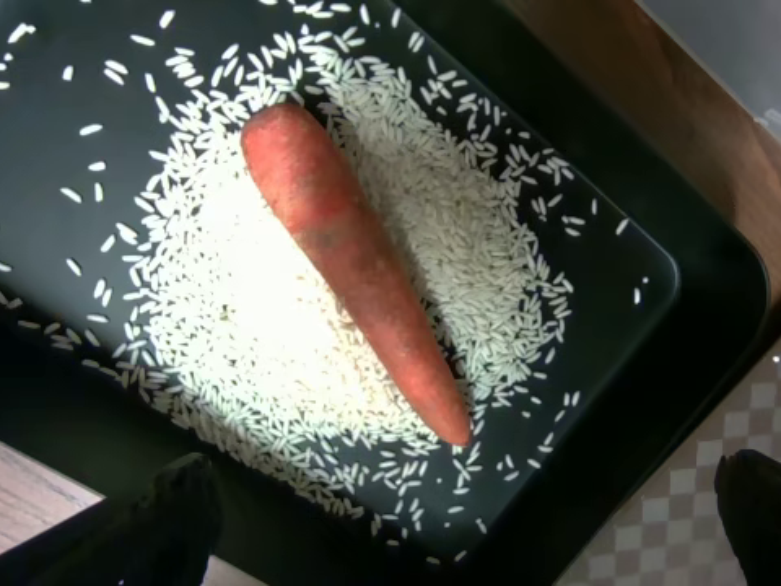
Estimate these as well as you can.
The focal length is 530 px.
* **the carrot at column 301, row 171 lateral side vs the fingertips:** left
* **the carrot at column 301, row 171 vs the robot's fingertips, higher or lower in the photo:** higher
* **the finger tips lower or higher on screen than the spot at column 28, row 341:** lower
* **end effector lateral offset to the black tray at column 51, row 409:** left 13 centimeters
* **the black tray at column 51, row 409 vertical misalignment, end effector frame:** down 3 centimeters
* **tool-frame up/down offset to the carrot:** up 4 centimeters
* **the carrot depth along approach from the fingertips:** 9 centimeters
